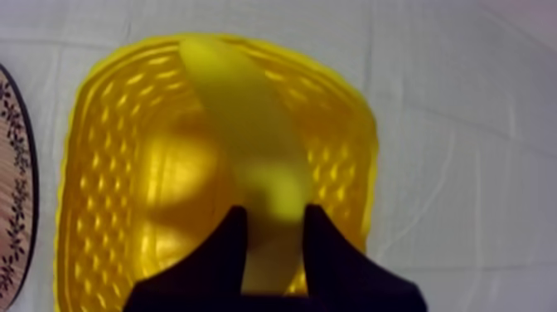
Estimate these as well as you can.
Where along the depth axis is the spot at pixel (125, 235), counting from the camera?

about 22.2 cm

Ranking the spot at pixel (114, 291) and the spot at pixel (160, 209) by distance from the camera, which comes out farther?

the spot at pixel (160, 209)

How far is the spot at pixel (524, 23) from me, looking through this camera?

about 37.5 cm

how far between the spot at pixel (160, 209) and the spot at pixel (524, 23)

about 55.5 cm

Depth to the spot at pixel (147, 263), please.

about 24.3 cm

